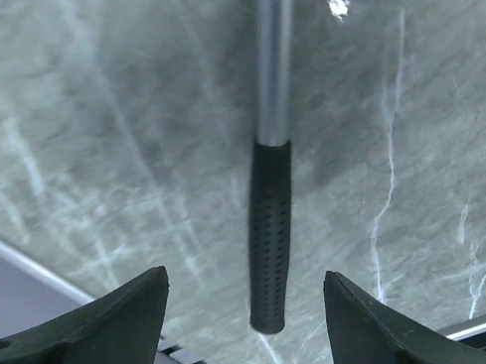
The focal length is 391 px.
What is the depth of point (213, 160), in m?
0.164
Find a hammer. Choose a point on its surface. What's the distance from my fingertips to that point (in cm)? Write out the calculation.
Where the fingertips would meet: at (245, 278), depth ≈ 14.9 cm
Hammer: at (270, 235), depth ≈ 17.5 cm
Ahead = object depth − fingertip depth = 17.5 − 14.9 = 2.6 cm
Right of the fingertips ≈ 1.0 cm
Down from the fingertips ≈ -1.6 cm
Straight-line distance = √(ahead² + right² + down²) = √(2.6² + 1.0² + (-1.6)²) = 3.2 cm
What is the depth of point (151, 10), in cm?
12.5
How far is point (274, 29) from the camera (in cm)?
12.1
